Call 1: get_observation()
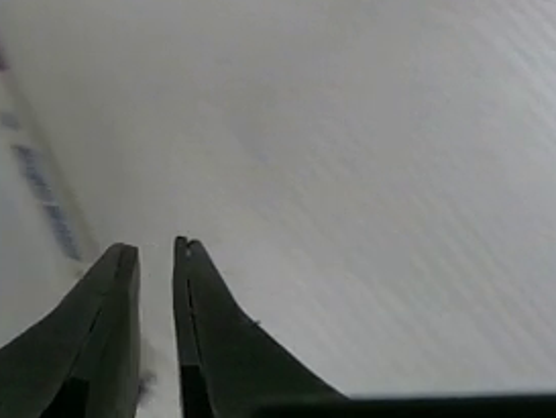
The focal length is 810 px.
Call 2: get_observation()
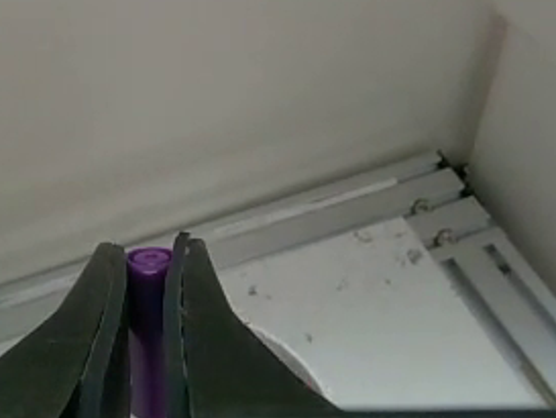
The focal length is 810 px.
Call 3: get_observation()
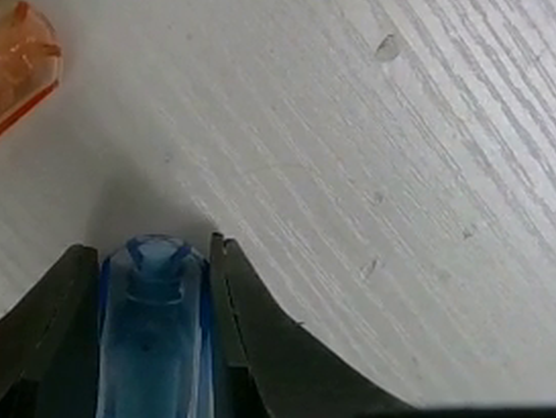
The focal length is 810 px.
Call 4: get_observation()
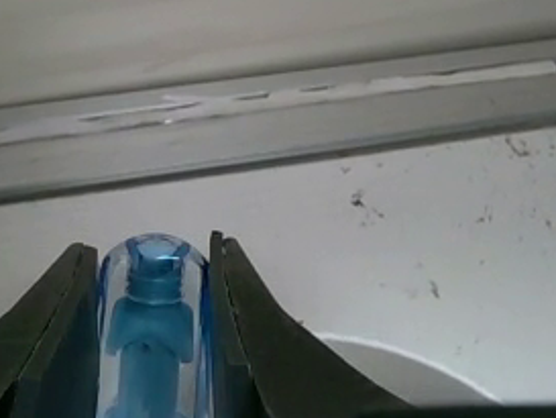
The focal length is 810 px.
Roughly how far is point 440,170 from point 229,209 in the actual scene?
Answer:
9.3 cm.
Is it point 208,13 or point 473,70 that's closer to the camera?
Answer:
Point 208,13.
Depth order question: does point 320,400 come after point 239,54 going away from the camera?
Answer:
No.
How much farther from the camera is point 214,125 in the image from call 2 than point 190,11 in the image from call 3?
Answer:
33.8 cm.
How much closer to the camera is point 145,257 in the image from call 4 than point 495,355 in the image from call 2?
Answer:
31.2 cm.
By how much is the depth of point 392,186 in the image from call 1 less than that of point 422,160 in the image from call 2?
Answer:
39.0 cm.
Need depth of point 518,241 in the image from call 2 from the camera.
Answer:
54.3 cm.
